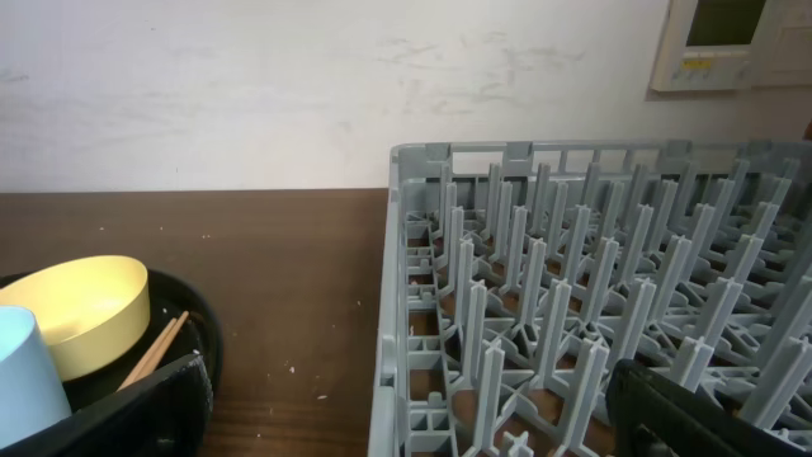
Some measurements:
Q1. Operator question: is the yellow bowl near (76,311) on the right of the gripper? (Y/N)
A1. N

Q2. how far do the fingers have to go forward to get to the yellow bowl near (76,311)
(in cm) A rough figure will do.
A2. around 23 cm

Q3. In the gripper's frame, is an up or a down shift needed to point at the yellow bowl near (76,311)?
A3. down

